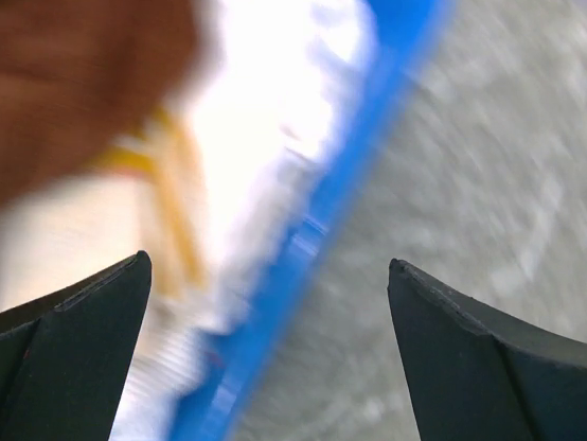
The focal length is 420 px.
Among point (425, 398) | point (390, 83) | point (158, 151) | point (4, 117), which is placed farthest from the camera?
point (390, 83)

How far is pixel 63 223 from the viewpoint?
19.1 cm

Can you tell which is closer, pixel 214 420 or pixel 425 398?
pixel 425 398

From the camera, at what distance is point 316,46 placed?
285mm

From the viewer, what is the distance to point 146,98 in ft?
0.654

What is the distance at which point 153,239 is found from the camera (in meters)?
0.208

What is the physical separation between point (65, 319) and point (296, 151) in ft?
0.604

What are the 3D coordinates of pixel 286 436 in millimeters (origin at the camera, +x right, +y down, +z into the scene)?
(-6, 184, 354)

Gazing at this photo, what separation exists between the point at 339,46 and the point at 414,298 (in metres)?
0.230

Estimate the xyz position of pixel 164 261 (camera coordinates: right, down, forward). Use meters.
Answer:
(-0.066, 0.021, 0.213)

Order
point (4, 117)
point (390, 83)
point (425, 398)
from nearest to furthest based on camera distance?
point (425, 398), point (4, 117), point (390, 83)

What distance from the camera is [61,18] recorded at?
0.178m

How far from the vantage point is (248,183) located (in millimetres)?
240

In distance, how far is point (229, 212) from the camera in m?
0.232

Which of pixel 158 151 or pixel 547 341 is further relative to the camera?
pixel 158 151

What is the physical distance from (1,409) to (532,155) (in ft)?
1.451

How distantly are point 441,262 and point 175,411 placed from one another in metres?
0.258

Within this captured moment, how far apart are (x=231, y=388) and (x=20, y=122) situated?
16.9 cm

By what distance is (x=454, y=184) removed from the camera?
386 mm

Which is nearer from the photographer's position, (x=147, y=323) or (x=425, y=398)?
(x=425, y=398)

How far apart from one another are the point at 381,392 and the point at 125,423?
22.3 centimetres

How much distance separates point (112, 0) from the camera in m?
0.187

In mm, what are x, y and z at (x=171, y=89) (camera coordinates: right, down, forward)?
(-62, -67, 209)
